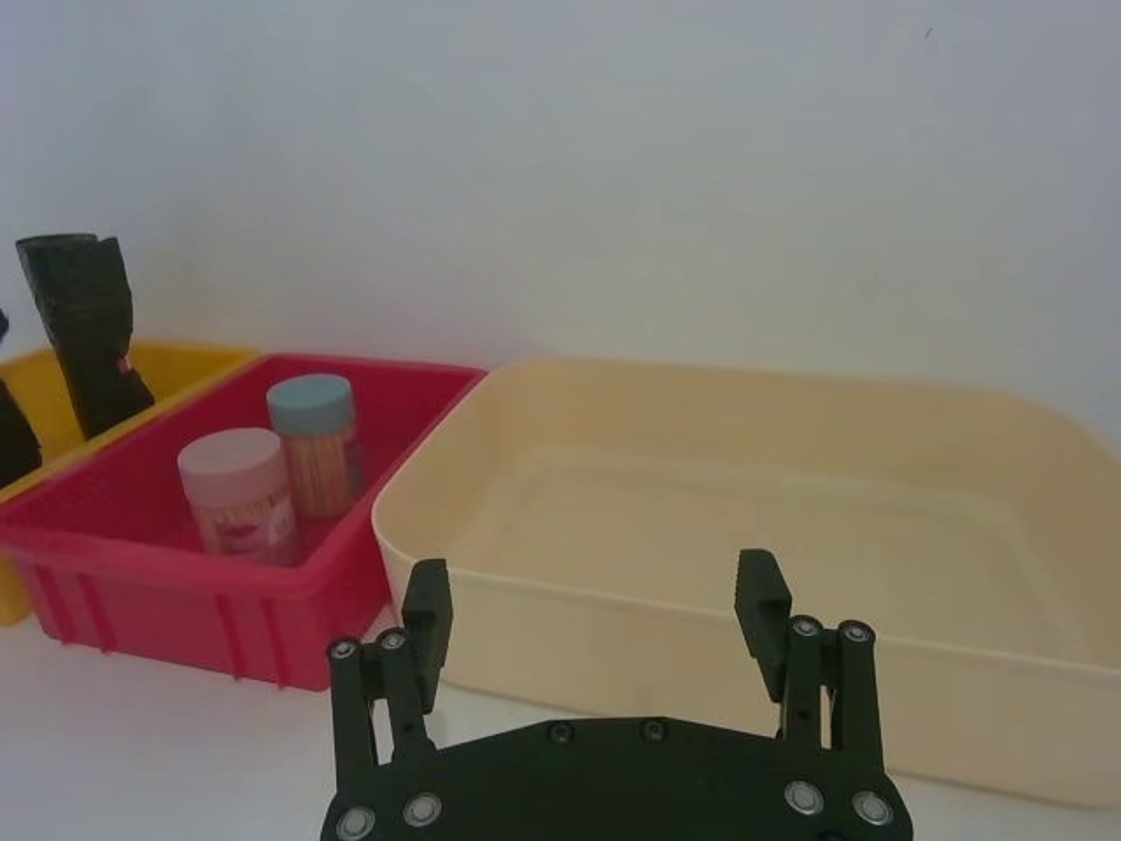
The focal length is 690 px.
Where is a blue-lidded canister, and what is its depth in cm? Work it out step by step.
Location: (312, 416)
Opposite edges: (305, 375), (333, 516)
Size in the image = sqrt((333 - 305)^2 + (516 - 375)^2) = 144 px
Real size ≈ 9.0 cm
Distance from the camera = focal length * real size / size in the image = 690 * 9.0 / 144 = 43.1 cm
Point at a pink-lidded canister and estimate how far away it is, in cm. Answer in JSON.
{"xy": [235, 473], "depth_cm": 33.4}
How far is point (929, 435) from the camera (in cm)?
45.0
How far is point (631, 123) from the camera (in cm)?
42.3
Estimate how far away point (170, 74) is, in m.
0.47
